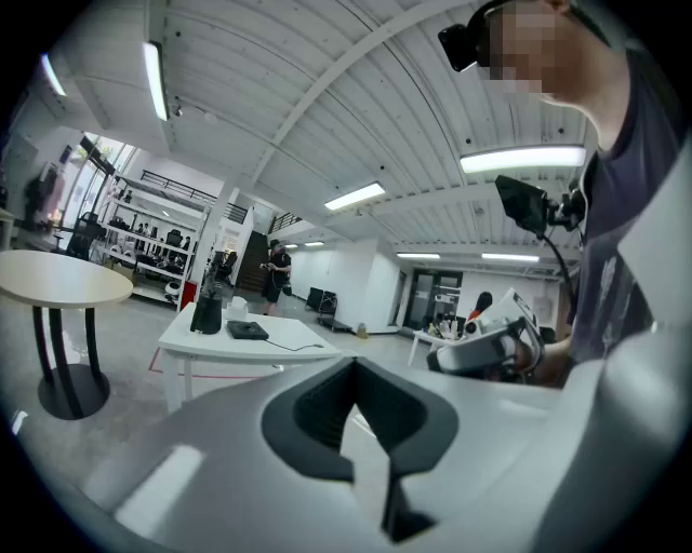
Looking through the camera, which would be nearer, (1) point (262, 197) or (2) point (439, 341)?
(2) point (439, 341)

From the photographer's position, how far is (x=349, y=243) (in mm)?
5168

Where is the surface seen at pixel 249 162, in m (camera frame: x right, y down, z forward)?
(-1.857, -2.094, 2.355)

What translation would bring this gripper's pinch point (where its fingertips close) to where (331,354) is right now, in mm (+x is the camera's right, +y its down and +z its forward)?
(-105, 351, 676)

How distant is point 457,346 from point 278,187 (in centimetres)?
396.9

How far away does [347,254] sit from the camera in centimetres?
514.4

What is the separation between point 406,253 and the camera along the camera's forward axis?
420.1 centimetres

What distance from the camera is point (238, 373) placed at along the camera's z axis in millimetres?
1406

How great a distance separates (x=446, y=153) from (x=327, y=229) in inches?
136.10

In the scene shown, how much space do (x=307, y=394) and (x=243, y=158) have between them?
11.804ft

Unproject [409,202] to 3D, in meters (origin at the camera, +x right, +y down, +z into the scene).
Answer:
(0.969, -1.219, 2.473)

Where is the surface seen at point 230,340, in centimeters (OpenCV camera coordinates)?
(-50.1, 27.1, 56.9)

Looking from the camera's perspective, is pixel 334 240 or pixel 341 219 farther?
pixel 334 240

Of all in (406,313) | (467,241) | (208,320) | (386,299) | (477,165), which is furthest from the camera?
(406,313)

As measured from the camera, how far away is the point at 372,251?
4480 millimetres

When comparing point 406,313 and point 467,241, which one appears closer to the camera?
point 467,241

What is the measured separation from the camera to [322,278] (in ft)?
18.836

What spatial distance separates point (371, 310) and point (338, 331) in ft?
3.561

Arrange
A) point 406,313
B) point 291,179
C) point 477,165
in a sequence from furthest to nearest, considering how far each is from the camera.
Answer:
point 406,313
point 291,179
point 477,165

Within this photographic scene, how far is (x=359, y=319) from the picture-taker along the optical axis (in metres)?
4.288

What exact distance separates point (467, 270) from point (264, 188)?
5996 millimetres

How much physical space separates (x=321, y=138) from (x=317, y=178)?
0.933 meters

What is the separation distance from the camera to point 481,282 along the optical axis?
430.9 cm

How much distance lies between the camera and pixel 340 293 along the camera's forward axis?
4980 millimetres

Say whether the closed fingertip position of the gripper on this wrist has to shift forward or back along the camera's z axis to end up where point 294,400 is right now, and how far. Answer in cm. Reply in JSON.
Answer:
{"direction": "back", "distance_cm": 4.5}

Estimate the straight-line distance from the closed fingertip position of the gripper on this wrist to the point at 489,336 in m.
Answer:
0.118

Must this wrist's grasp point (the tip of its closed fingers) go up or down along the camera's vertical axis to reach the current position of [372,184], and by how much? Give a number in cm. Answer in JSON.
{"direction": "up", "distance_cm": 121.6}
